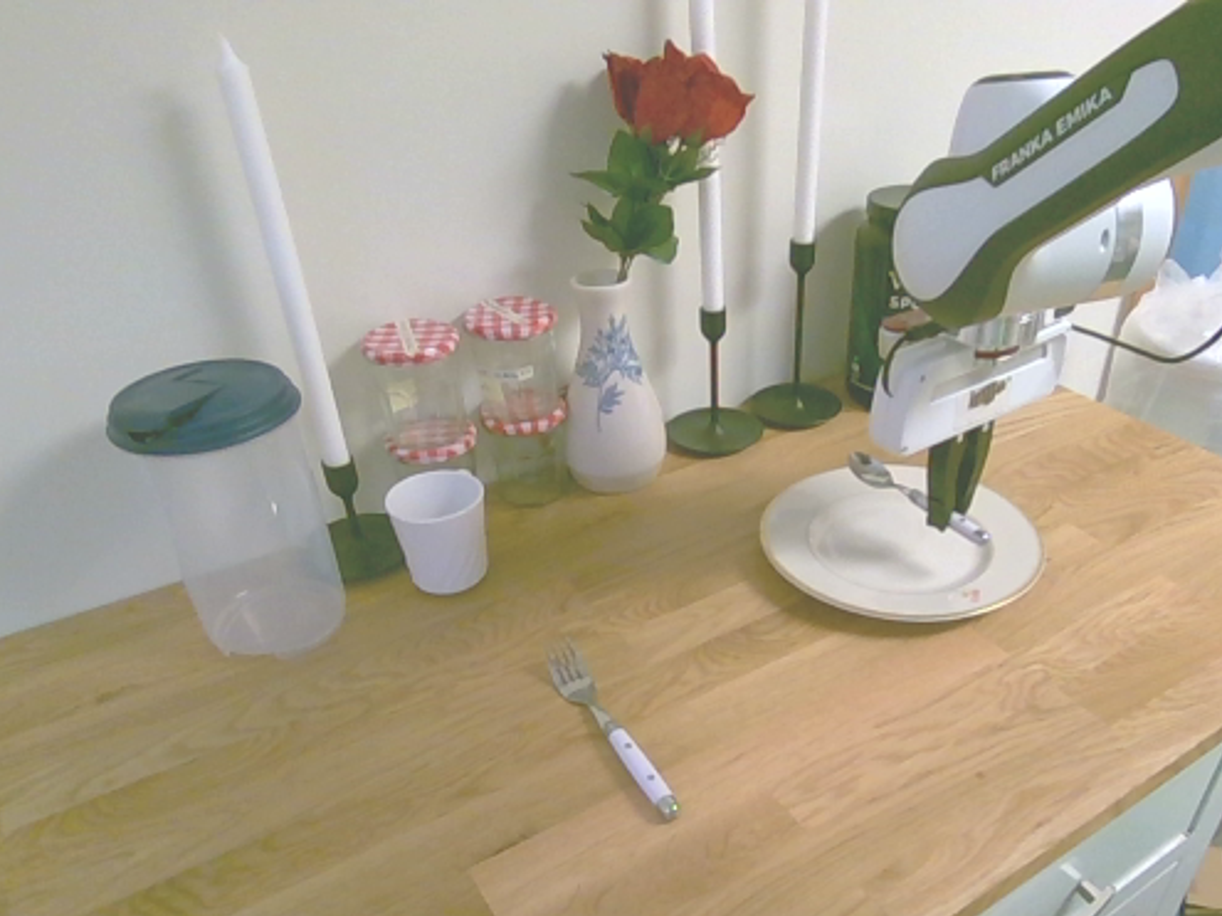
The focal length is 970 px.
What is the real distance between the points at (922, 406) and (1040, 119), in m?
0.248
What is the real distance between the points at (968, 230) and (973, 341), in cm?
17.2
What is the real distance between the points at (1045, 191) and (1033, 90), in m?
0.163
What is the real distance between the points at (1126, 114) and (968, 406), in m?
0.314
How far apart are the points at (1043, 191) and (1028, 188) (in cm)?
1.0
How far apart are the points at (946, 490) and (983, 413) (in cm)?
7.3
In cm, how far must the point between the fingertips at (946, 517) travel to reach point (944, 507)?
2.3
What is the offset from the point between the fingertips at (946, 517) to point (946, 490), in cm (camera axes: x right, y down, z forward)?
-0.9, -2.0, -3.5
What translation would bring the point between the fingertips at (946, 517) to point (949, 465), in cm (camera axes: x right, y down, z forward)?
-1.2, -3.9, -5.3
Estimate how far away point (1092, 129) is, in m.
0.477
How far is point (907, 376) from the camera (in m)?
0.709
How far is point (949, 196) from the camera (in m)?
0.564
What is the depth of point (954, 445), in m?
0.790
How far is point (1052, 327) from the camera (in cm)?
76.5
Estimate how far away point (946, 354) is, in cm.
71.9
